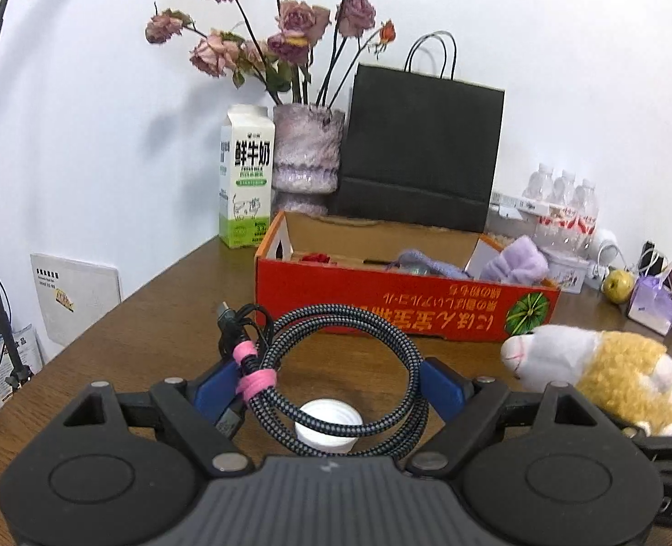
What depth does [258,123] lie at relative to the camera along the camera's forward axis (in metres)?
0.491

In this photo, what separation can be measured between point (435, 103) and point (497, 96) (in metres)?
0.107

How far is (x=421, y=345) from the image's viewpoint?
32.1 centimetres

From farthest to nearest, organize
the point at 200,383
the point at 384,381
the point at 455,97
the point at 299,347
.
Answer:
the point at 455,97, the point at 299,347, the point at 384,381, the point at 200,383

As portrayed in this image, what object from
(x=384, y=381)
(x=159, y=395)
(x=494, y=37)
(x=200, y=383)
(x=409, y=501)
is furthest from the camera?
(x=494, y=37)

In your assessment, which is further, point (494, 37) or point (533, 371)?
point (494, 37)

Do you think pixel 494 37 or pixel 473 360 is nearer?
pixel 473 360

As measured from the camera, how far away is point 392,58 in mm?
558

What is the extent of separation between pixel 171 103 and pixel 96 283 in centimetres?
52.7

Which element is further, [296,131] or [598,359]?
[296,131]

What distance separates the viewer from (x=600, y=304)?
49.5 centimetres

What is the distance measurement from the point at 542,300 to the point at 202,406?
0.348 m

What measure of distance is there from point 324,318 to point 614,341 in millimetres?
151

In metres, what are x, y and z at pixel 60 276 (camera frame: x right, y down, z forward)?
(-0.831, 0.005, 0.780)

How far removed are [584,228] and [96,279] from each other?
120.8cm

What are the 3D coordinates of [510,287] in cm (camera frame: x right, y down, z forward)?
(17.7, 1.4, 31.2)

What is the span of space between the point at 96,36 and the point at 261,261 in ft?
2.813

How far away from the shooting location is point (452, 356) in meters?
0.309

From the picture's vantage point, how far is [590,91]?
0.517 m

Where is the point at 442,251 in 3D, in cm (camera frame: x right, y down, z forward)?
(17.3, -3.5, 53.4)

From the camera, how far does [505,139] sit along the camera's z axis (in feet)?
1.934

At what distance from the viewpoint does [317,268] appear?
29.5cm

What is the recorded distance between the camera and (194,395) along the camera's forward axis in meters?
0.102
